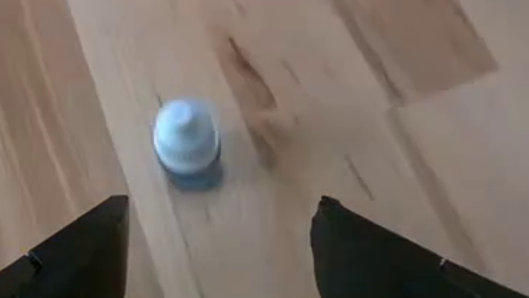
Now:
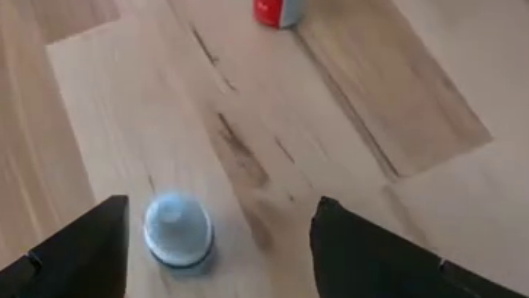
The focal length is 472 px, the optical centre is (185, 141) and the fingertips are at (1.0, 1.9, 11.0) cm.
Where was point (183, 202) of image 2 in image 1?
[191, 109]
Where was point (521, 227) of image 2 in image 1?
[519, 153]
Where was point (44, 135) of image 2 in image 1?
[55, 58]
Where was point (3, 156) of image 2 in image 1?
[15, 76]
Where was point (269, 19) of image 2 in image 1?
out of view
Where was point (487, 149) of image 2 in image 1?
[493, 77]
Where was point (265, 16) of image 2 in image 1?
out of view
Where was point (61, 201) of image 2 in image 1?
[73, 123]
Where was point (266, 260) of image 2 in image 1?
[270, 179]
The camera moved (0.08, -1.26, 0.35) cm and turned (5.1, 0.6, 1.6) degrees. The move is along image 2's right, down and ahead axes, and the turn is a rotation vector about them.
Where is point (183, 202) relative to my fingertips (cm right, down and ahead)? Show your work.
In image 1: (191, 109)
Lens distortion: small
Without the rotation = (191, 109) rotated by (-5.1, -0.6, -1.6) degrees = (186, 151)
Shift in y = 151 - 202 = -51 px
Pixels from centre = 151 - 141 = 10 px
Depth = (focal length * move down - pixels from centre * move ahead) / shift = (472 * (-1.26) - 10 * 0.35) / (-51) = (-594.72 - 3.5) / (-51) = -598.22 / (-51) = 11.7 cm
Right of the camera = (x - centre x) * depth / focal length = (183 - 185) * 11.7 / 472 = 0.0 cm
Down from the camera = (y - centre y) * depth / focal length = (202 - 141) * 11.7 / 472 = 1.5 cm
Offset = (right, down, depth) - fingertips = (0.0, 1.5, 11.7) - (1.0, 1.9, 11.0) = (-1.0, -0.4, 0.7) cm
Would closing now pinch that exact spot? maybe
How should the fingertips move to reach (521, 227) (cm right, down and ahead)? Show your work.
In image 1: (519, 153)
Lens distortion: small
Without the rotation = (519, 153) rotated by (-5.1, -0.6, -1.6) degrees = (514, 186)
Shift in y = 186 - 227 = -41 px
Pixels from centre = 186 - 141 = 45 px
Depth = (focal length * move down - pixels from centre * move ahead) / shift = (472 * (-1.26) - 45 * 0.35) / (-41) = (-594.72 - 15.75) / (-41) = -610.47 / (-41) = 14.9 cm
Right of the camera = (x - centre x) * depth / focal length = (521 - 185) * 14.9 / 472 = 10.6 cm
Down from the camera = (y - centre y) * depth / focal length = (227 - 141) * 14.9 / 472 = 2.7 cm
Offset = (right, down, depth) - fingertips = (10.6, 2.7, 14.9) - (1.0, 1.9, 11.0) = (9.6, 0.8, 3.9) cm
Would closing now pinch that exact spot? no
